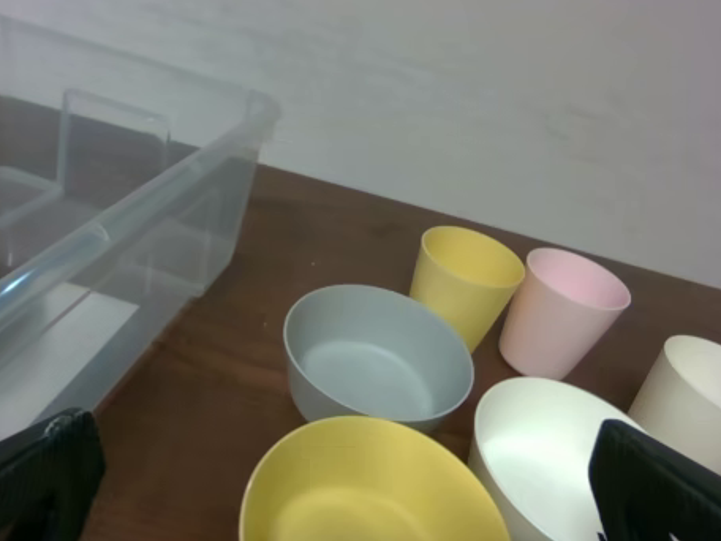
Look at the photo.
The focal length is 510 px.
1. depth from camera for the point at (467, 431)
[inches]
13.3 inches
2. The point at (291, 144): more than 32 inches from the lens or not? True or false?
false
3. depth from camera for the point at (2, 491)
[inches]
2.7 inches
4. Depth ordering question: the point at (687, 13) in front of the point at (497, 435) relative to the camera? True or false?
false
